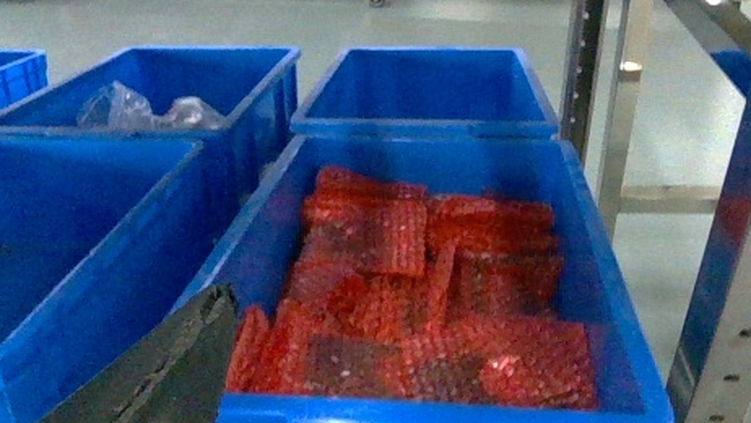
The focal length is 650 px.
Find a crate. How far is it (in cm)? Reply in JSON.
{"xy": [402, 91], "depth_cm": 127.0}
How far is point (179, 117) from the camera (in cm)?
112.6
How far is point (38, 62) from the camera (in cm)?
125.1
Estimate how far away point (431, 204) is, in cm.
79.5
